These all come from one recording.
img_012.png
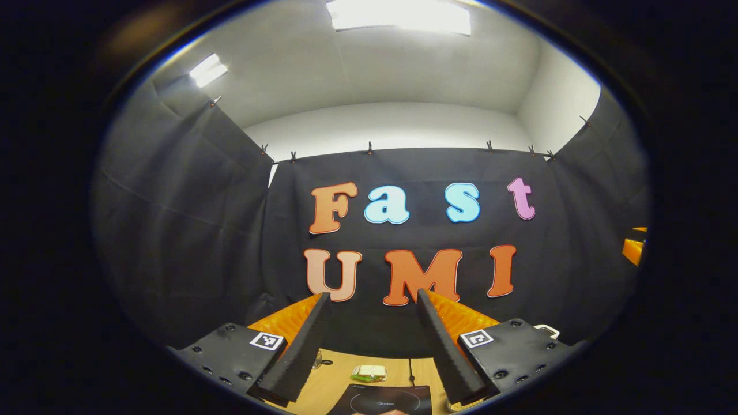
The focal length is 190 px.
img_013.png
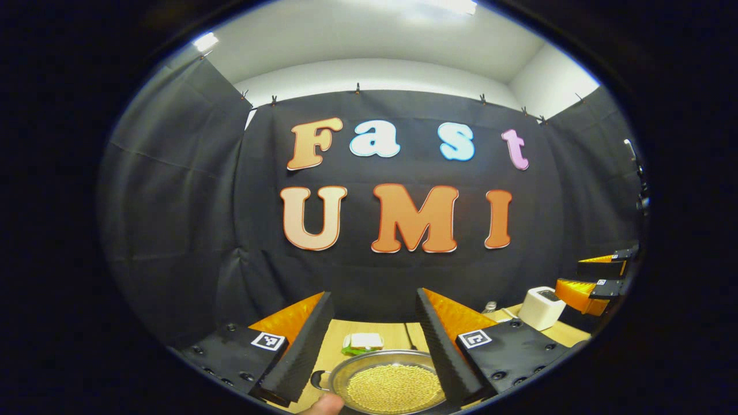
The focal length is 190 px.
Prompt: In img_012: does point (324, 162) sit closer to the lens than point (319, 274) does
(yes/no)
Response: no

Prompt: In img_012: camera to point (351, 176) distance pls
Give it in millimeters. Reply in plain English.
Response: The camera sees point (351, 176) at a depth of 1039 millimetres.

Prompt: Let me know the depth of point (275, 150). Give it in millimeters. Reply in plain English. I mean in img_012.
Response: Measured from the camera, point (275, 150) is 2058 millimetres away.

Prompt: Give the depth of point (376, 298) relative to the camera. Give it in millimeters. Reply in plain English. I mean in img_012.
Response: Along the camera's viewing axis, point (376, 298) is 729 millimetres out.

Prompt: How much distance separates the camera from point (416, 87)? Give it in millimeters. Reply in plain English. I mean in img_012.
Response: Point (416, 87) lies at roughly 1865 millimetres from the camera.

